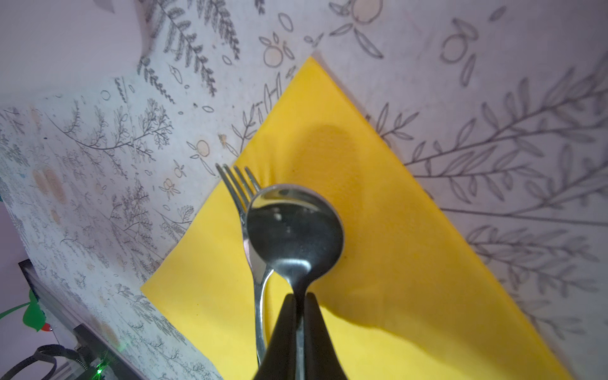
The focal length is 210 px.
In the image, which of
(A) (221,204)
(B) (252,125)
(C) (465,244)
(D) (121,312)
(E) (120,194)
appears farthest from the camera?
(D) (121,312)

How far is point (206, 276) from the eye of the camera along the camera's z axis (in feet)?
0.44

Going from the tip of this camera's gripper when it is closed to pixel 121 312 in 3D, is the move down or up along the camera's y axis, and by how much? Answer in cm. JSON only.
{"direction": "down", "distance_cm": 8.4}

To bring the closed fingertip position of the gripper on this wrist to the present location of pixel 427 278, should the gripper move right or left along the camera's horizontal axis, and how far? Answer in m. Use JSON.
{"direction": "right", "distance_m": 0.046}

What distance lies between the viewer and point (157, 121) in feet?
0.38

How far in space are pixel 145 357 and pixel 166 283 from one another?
0.579 ft

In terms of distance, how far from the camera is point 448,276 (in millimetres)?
72

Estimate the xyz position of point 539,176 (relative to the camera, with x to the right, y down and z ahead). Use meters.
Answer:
(0.063, -0.002, 0.056)

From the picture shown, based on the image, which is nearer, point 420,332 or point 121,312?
point 420,332

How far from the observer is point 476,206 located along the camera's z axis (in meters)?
0.06

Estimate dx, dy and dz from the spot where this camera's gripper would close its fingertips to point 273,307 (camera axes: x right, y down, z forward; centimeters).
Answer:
(-1.4, 1.1, 2.0)

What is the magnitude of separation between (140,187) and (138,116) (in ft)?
0.15

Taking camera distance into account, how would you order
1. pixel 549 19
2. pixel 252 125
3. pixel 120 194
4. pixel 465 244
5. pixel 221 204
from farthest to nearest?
pixel 120 194
pixel 221 204
pixel 252 125
pixel 465 244
pixel 549 19

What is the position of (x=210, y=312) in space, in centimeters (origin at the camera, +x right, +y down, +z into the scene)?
(-6.2, 8.2, 14.6)

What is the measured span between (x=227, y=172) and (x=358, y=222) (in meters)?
0.06

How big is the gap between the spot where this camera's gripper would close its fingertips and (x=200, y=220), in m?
0.07

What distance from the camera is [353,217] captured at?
0.265 feet

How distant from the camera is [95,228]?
20.3 centimetres

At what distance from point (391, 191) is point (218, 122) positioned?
0.259ft

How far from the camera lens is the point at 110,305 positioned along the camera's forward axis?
25.4cm

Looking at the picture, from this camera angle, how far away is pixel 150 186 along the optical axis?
0.14 meters

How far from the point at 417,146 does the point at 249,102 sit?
0.213 ft

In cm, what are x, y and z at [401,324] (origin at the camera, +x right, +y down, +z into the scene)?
(4.0, 5.2, 8.5)

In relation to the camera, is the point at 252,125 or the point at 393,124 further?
the point at 252,125

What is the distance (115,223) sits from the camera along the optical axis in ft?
0.58

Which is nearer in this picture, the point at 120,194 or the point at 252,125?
the point at 252,125

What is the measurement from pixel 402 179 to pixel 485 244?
31 millimetres
